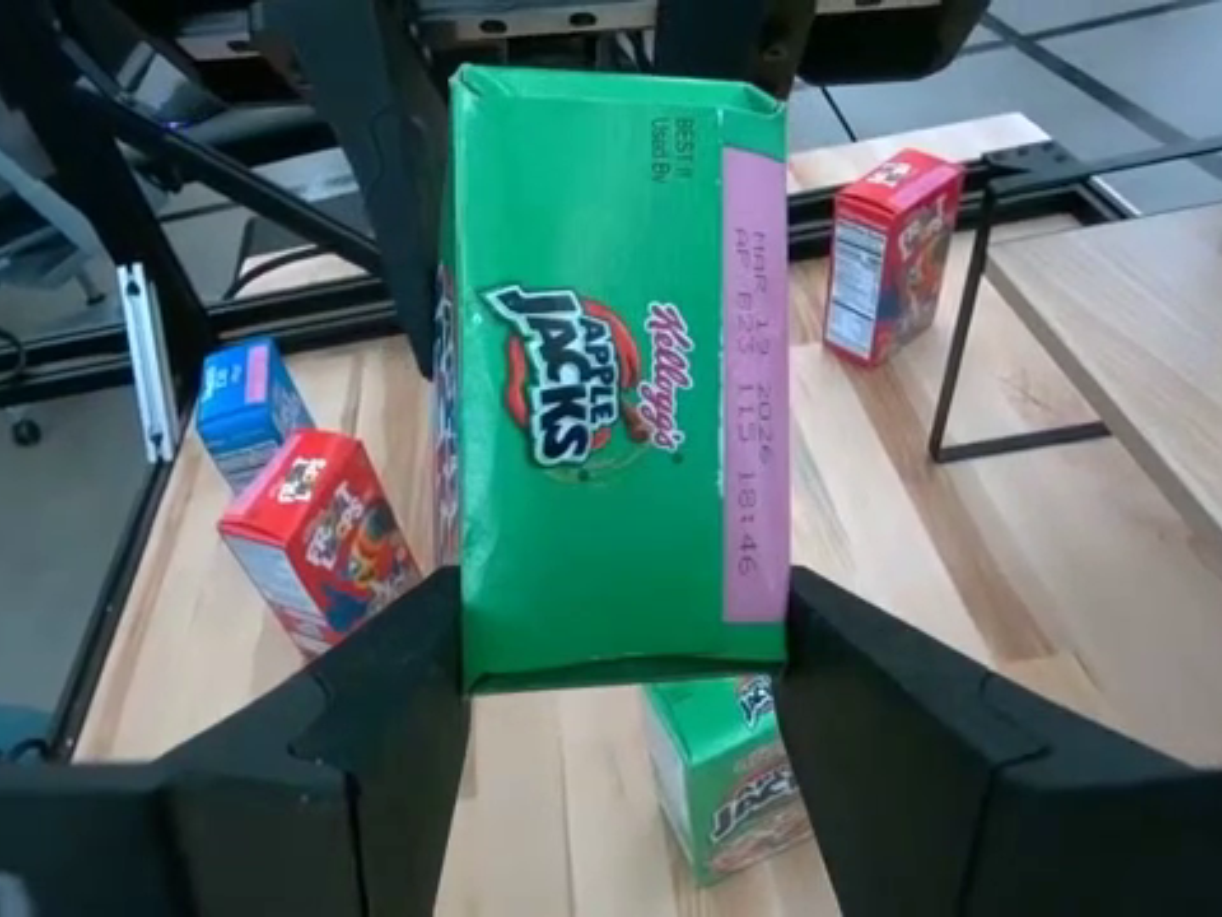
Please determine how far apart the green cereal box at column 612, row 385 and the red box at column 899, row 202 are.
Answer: 18.9 inches.
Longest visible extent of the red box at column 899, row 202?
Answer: 5.3 inches.
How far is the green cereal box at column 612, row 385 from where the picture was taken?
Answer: 3.5 inches.
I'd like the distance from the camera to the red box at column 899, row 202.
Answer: 19.4 inches.
